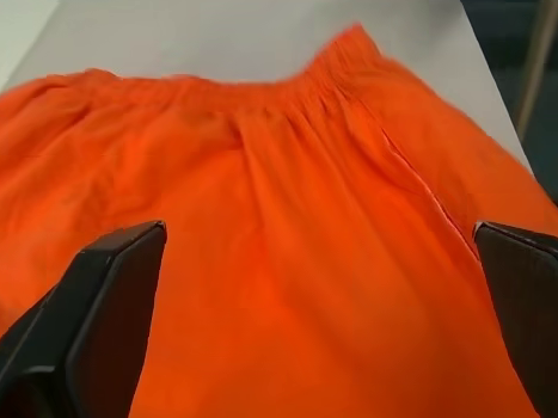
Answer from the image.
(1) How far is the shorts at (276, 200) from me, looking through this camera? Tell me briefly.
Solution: The camera is separated from the shorts at (276, 200) by 22.7 centimetres.
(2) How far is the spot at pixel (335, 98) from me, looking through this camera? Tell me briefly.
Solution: The camera is separated from the spot at pixel (335, 98) by 27.0 centimetres.
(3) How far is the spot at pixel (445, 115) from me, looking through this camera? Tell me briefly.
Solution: The camera is separated from the spot at pixel (445, 115) by 22.6 centimetres.
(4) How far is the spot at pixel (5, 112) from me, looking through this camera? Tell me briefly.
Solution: The camera is separated from the spot at pixel (5, 112) by 31.2 centimetres.
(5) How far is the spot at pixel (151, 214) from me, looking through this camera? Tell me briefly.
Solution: The camera is separated from the spot at pixel (151, 214) by 24.1 centimetres.
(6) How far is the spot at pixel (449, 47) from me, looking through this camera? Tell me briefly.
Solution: The camera is separated from the spot at pixel (449, 47) by 31.5 centimetres.
